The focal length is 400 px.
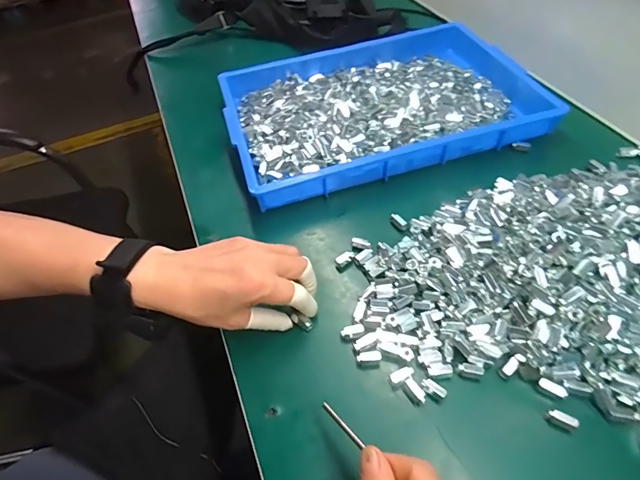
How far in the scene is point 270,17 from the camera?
78.6 cm

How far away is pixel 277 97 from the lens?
0.594 metres

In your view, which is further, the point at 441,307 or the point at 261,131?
the point at 261,131

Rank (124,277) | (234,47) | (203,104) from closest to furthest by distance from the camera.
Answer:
(124,277) → (203,104) → (234,47)

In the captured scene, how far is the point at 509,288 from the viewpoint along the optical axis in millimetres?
374

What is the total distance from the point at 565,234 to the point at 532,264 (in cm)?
4.4

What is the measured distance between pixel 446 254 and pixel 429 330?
84mm

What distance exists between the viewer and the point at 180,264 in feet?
1.118

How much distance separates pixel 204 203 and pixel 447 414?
0.370m

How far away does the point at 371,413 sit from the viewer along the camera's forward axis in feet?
1.129

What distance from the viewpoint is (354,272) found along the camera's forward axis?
432 millimetres

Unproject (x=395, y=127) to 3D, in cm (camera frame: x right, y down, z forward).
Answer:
(10.2, -15.2, 53.6)

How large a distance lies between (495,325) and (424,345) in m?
0.067

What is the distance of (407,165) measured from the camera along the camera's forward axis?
509 mm

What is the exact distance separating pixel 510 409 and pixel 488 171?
0.309 meters

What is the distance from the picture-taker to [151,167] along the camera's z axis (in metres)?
1.966

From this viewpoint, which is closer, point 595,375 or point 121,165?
point 595,375

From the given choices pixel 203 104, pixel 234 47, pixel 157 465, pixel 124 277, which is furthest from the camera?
pixel 234 47

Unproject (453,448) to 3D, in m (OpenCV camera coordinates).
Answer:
(0.110, 0.172, 0.325)

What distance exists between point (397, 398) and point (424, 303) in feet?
0.307

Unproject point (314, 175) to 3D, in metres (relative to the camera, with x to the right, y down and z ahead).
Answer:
(-0.007, -0.075, 0.464)

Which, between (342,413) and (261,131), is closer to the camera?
(342,413)

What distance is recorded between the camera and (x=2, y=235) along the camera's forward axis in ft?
1.094
